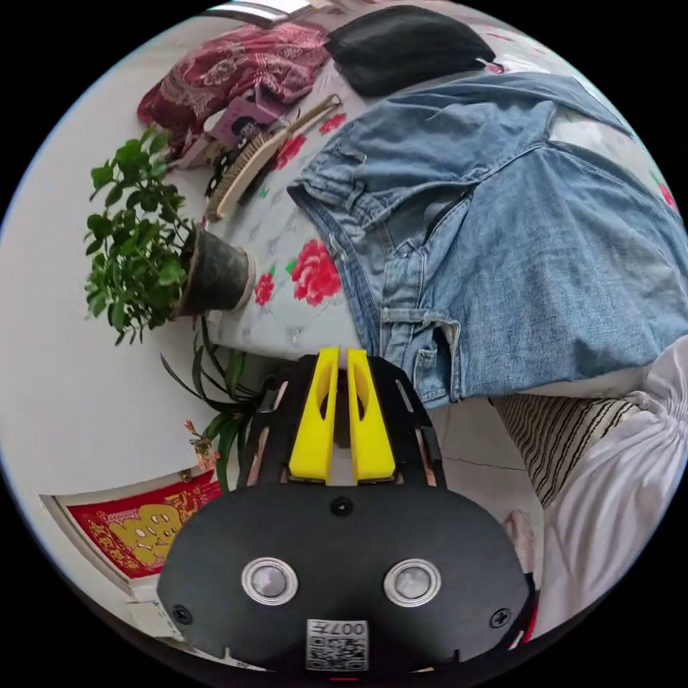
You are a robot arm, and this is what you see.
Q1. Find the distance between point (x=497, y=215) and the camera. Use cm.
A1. About 17.9 cm

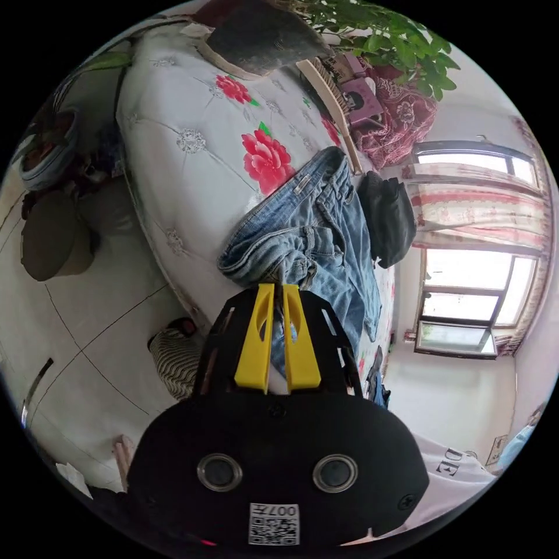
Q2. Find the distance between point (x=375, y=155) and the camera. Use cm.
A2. About 90.7 cm

